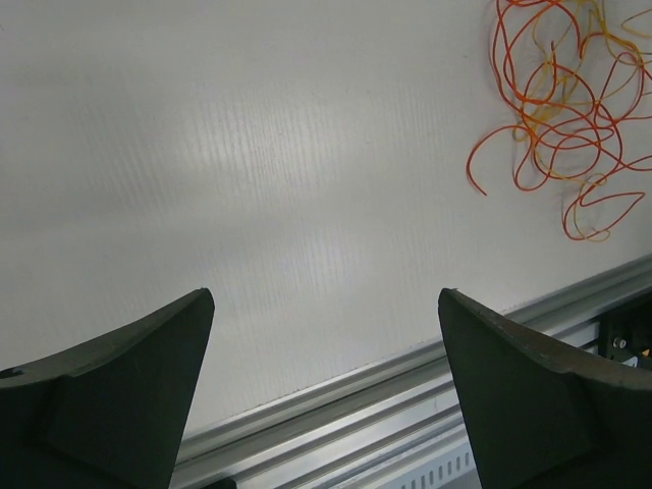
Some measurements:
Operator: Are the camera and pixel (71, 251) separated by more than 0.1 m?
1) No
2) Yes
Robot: 2
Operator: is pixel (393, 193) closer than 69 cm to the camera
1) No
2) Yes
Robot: 2
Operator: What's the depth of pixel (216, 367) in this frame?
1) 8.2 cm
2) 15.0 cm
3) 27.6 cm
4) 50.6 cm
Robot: 3
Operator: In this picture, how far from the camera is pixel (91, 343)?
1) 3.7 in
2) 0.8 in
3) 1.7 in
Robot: 1
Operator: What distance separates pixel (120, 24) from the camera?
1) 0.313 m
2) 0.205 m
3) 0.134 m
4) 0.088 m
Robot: 2
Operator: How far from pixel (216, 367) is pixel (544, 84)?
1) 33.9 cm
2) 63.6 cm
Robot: 1
